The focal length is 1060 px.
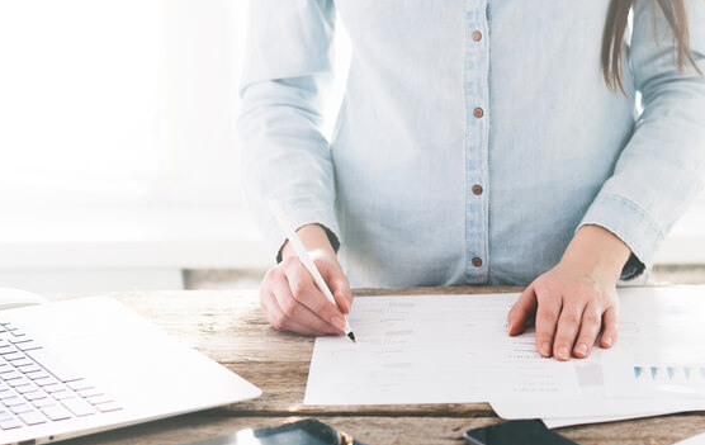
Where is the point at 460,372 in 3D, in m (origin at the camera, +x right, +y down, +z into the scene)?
(0.10, 0.13, 0.93)

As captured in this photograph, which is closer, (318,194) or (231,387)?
(231,387)

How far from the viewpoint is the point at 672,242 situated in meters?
2.00

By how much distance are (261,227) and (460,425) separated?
1.79 ft

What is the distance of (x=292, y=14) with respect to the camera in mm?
1353

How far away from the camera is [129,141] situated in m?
2.34

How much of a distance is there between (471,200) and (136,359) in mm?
487

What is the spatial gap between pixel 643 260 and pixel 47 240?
133 centimetres

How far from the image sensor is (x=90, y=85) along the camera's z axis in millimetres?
2310

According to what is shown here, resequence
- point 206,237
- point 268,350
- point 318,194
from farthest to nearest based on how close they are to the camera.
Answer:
point 206,237 > point 318,194 > point 268,350

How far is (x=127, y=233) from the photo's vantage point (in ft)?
7.11

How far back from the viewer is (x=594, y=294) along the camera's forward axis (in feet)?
3.31

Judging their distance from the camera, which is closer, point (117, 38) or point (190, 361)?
point (190, 361)

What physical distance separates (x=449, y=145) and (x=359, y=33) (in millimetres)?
178

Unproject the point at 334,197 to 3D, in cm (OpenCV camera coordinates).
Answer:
(-2, -3, 136)

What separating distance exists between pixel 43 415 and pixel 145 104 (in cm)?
154

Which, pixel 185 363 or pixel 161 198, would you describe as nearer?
pixel 185 363

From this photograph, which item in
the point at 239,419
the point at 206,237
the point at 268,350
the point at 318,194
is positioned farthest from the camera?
the point at 206,237

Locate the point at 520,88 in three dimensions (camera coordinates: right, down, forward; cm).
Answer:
(20, -16, 125)

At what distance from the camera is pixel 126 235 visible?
7.07 ft

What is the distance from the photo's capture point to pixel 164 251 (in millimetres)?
2102

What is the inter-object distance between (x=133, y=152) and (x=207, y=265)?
39cm

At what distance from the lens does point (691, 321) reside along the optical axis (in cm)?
103
